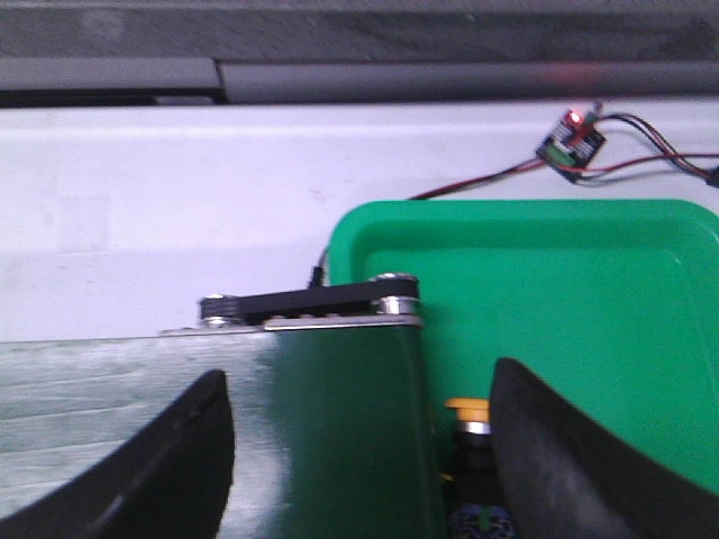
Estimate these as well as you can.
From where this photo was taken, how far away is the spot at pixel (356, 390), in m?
~0.260 meters.
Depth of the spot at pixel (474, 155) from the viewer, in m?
~0.392 meters.
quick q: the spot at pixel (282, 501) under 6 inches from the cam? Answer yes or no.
No.
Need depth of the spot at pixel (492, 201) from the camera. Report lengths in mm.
~344 millimeters.
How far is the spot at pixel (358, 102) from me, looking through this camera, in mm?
~406 millimeters.
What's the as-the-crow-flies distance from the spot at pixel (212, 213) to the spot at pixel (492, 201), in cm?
~17.9 centimeters.
